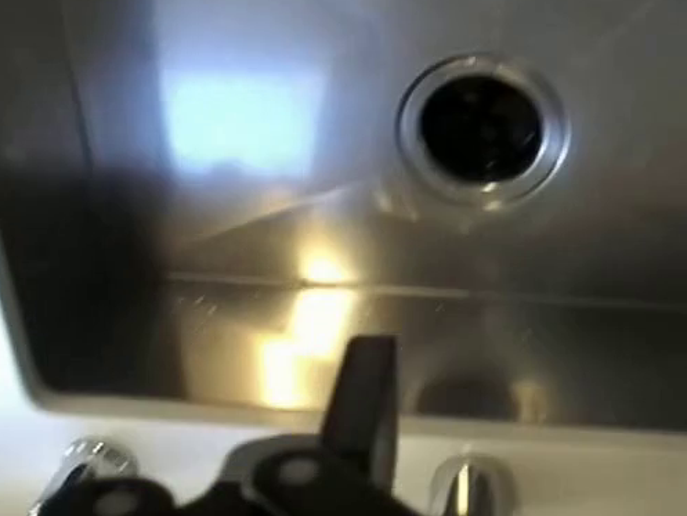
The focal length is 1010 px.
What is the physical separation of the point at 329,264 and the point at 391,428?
2.133 ft

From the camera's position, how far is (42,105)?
0.70 meters

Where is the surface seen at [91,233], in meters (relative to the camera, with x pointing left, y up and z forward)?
(0.182, 0.018, 0.777)

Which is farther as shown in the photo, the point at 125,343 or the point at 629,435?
the point at 125,343

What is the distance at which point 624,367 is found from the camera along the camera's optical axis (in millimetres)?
714

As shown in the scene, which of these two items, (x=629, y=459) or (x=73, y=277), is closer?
(x=629, y=459)

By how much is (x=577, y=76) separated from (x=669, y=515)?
306 mm

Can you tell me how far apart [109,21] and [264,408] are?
0.29m

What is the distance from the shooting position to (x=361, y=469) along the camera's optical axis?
4.93 inches

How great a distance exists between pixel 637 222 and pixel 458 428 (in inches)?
8.79

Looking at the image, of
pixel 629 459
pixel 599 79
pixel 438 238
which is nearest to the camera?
pixel 629 459

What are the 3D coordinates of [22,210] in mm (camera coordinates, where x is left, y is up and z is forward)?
(196, 29, 662)

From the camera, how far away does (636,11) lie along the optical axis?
0.67 meters

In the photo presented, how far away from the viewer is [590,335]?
745 millimetres

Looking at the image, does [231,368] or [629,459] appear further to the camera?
[231,368]

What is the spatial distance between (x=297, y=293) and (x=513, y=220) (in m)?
0.18

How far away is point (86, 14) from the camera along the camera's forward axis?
0.73 meters

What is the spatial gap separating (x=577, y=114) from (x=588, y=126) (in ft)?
0.04

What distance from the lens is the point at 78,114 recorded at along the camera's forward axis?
2.489ft

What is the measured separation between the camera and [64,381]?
686 mm

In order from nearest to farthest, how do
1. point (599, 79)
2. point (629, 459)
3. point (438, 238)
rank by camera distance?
1. point (629, 459)
2. point (599, 79)
3. point (438, 238)

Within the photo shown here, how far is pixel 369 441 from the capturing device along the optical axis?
0.418 ft

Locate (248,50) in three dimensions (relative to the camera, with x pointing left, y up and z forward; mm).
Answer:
(65, 145, 729)
